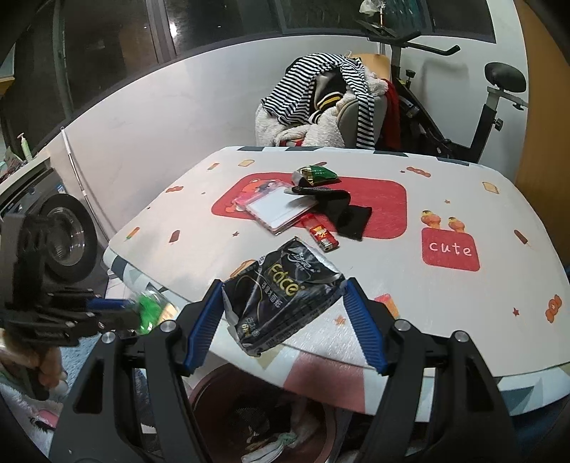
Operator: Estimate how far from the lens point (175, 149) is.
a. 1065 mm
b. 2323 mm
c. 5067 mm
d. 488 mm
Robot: a.
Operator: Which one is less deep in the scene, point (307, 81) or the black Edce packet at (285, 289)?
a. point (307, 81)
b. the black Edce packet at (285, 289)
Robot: b.
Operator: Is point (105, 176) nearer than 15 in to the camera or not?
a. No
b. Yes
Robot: a.
